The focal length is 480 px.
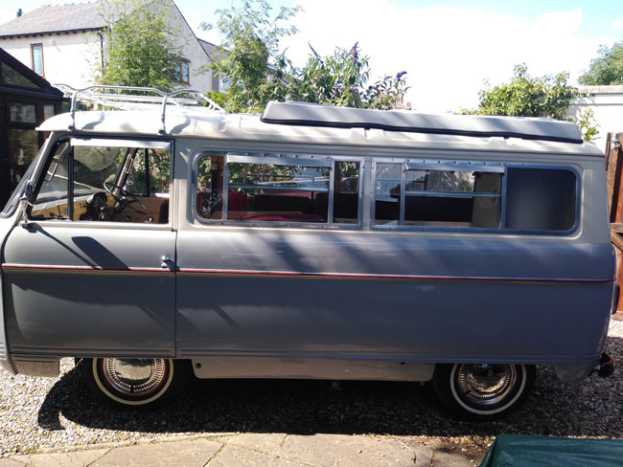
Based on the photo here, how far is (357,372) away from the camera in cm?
376

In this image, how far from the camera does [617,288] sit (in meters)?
3.88

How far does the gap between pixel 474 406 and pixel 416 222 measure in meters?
1.61

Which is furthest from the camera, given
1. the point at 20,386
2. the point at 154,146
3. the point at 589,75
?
the point at 589,75

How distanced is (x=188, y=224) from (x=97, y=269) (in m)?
0.71

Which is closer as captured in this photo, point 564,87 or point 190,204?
point 190,204

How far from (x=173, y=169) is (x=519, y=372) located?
3167 mm

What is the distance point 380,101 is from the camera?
24.6 feet

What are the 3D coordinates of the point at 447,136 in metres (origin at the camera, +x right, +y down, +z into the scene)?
(1.06, -0.76, 3.74)

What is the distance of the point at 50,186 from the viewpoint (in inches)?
146

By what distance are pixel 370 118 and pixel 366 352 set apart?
1.80 m

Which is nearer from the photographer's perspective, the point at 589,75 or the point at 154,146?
the point at 154,146

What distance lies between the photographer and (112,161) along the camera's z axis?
13.6 feet

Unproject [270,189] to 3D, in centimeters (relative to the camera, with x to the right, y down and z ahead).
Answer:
(-32, -34, 375)

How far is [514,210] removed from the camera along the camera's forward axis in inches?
148

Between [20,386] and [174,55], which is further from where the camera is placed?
[174,55]

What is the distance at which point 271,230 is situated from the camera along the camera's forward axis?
11.7 feet

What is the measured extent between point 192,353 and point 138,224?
1042mm

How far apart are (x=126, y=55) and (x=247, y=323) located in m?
7.93

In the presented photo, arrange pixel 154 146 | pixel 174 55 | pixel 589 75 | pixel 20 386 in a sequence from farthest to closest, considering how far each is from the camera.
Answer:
pixel 589 75
pixel 174 55
pixel 20 386
pixel 154 146

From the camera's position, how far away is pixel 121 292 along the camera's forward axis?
137 inches

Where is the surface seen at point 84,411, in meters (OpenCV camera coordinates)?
(-1.86, 1.46, 3.94)

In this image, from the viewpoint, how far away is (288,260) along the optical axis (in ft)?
11.4
